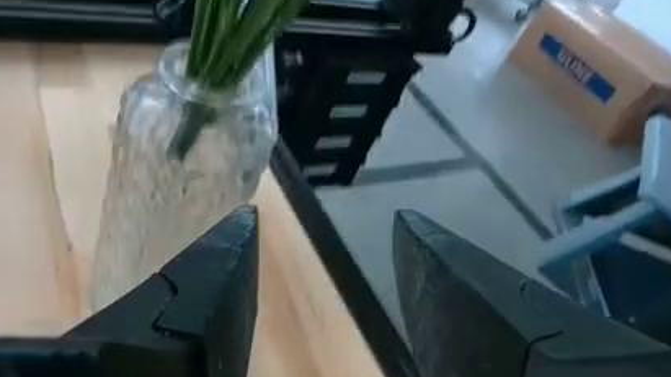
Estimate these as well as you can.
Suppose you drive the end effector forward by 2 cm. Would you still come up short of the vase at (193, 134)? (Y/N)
Y
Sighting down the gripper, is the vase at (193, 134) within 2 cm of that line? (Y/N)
N
